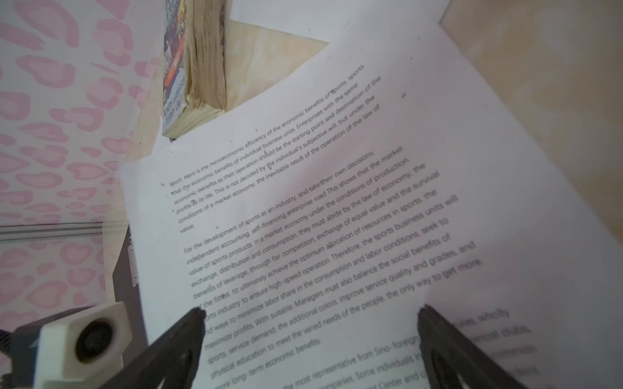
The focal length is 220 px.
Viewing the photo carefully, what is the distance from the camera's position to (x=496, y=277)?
3.47 inches

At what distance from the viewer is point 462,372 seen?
0.07 meters

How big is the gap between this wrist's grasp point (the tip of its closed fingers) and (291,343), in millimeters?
47

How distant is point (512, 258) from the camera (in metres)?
0.09

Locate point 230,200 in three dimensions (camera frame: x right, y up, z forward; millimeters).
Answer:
(-57, -4, 157)

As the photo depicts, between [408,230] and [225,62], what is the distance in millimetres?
236

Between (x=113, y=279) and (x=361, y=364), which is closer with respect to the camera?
(x=361, y=364)

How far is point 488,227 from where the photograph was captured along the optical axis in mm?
90

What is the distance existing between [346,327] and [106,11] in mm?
512

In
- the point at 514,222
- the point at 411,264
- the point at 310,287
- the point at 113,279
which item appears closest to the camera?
the point at 514,222

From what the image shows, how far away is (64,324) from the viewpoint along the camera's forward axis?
0.390 ft

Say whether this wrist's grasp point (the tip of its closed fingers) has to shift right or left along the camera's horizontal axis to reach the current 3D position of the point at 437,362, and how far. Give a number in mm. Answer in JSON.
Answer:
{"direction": "right", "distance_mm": 49}

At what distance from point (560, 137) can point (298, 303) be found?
137mm

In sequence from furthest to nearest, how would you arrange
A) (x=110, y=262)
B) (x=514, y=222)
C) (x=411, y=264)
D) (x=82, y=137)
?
(x=110, y=262)
(x=82, y=137)
(x=411, y=264)
(x=514, y=222)

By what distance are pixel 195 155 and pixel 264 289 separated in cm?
11.4

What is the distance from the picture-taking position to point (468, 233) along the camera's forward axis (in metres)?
0.09

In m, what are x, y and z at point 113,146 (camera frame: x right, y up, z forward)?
(-0.473, 0.109, 0.526)

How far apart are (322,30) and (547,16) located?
0.368ft

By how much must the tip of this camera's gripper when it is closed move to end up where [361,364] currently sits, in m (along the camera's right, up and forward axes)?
(0.027, -0.030, 0.016)

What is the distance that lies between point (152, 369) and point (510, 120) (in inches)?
5.89

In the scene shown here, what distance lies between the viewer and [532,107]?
0.273 ft

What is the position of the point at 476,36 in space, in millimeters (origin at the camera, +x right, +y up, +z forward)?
(72, 65, 95)

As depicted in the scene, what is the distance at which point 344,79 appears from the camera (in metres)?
0.14

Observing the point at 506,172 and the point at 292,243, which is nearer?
the point at 506,172

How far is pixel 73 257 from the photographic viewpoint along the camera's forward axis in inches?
27.17

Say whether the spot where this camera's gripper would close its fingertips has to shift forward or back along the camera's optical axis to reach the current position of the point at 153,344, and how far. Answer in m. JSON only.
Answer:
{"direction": "back", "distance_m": 0.022}
